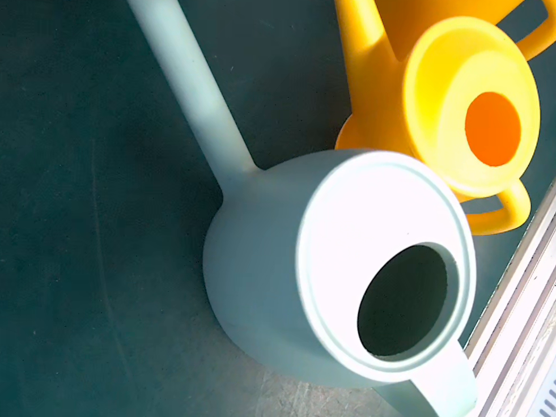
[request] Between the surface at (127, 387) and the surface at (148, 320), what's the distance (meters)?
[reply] Approximately 0.045 m
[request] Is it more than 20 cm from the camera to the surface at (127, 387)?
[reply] Yes
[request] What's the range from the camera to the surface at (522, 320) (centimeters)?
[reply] Approximately 33.5 cm
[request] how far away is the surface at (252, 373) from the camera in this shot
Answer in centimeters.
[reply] Approximately 28.8 cm
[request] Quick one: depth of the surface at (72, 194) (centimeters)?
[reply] Approximately 28.4 cm
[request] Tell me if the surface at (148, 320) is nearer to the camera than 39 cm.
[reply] Yes
